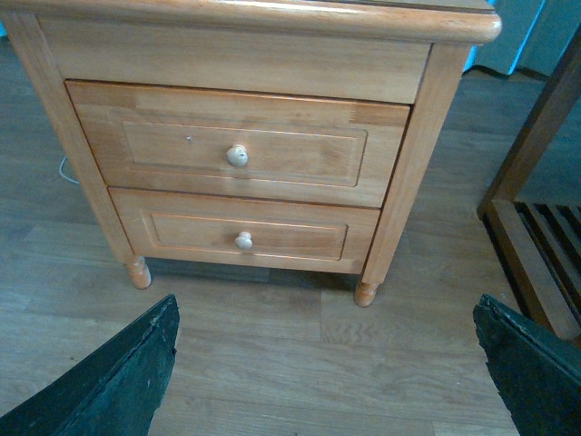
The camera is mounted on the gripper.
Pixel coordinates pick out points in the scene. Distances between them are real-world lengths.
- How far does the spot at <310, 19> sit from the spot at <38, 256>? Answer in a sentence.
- In the real scene, the spot at <38, 256> and the spot at <310, 19> are separated by 686 millimeters, point to point.
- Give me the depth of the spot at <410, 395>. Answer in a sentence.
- The camera sees the spot at <410, 395> at a depth of 549 millimeters.
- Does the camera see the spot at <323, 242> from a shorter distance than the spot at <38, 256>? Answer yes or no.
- yes
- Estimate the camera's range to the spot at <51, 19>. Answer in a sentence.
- The spot at <51, 19> appears at a camera distance of 335 millimeters.
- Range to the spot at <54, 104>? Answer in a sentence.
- The distance between the lens and the spot at <54, 104> is 399 millimeters.
